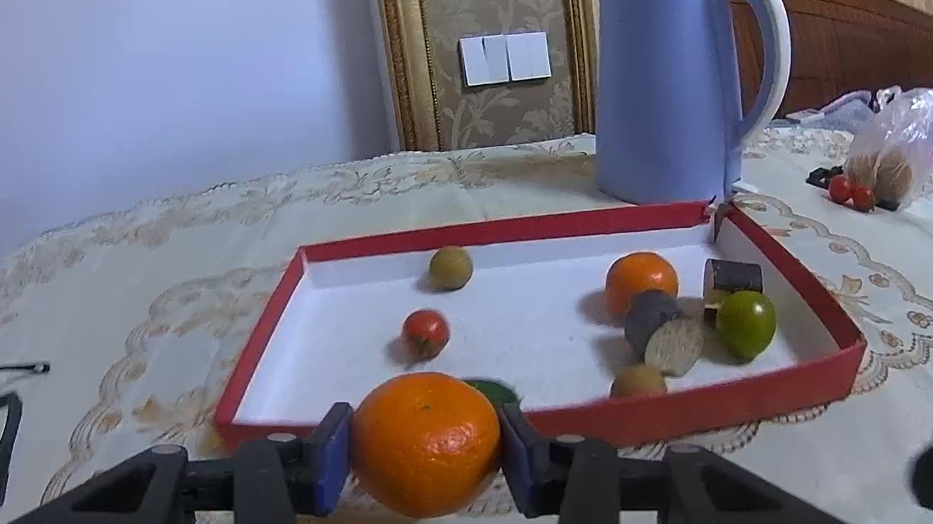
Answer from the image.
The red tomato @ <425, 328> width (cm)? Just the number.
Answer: 2.4
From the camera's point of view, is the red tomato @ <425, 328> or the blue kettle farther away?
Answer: blue kettle
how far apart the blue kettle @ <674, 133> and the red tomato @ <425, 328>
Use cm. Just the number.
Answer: 29.8
